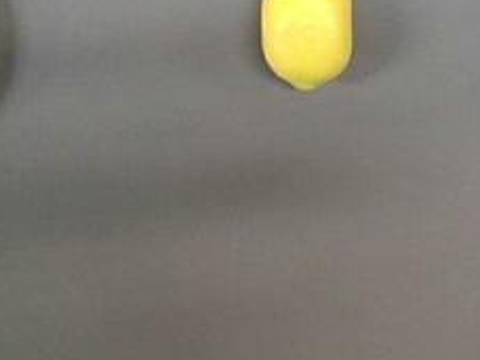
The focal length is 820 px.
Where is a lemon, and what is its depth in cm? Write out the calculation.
Position in the image: (308, 1)
Endpoints: (262, 17), (350, 17)
Apparent size = 350 - 262 = 88 px
Physical size: about 5.7 cm
Depth = focal length * physical size / apparent size = 820 * 5.7 / 88 = 53.1 cm
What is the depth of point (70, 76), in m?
0.595
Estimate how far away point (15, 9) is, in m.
0.586
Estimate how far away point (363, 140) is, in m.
0.594
